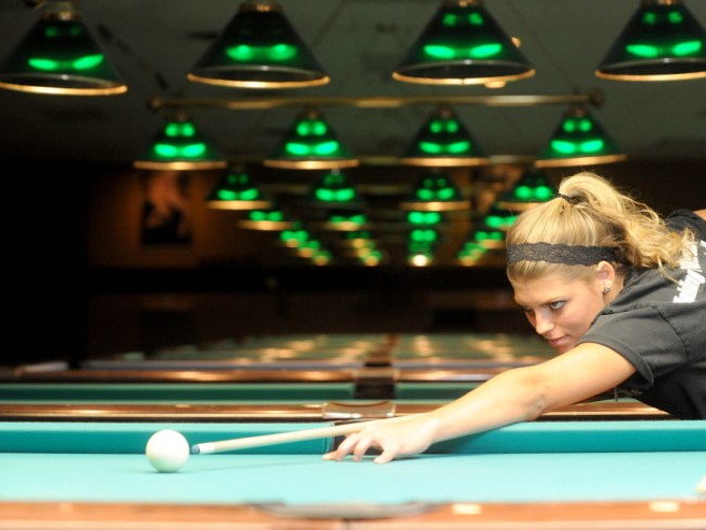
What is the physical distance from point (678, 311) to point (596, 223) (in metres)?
0.37

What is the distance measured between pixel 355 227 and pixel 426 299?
316 centimetres

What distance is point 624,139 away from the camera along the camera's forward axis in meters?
13.9

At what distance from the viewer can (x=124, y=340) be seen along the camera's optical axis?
1702cm

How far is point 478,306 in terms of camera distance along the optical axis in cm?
1783

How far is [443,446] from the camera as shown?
8.11 ft

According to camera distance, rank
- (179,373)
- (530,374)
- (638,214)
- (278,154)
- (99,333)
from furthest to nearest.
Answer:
(99,333), (278,154), (179,373), (638,214), (530,374)

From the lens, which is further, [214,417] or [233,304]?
[233,304]

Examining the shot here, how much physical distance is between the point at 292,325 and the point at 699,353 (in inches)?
591

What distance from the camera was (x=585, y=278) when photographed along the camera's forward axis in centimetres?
286

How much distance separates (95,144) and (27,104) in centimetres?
263

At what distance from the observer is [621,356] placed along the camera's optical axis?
251cm

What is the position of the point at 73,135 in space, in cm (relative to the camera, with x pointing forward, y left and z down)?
(1409, 335, -155)

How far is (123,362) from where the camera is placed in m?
7.21

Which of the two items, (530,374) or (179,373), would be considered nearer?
(530,374)

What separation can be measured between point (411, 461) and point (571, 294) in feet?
2.35

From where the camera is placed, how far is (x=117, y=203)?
16493 mm

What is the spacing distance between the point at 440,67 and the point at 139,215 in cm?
1225

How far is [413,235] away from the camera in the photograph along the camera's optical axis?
15747 mm

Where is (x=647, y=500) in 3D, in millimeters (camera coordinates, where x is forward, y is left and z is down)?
(1777, -449, 359)

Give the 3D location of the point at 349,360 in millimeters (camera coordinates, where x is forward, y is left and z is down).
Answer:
(7431, 20, 607)

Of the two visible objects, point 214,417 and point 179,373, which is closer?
point 214,417

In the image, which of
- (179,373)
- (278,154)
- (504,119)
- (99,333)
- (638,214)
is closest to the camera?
(638,214)
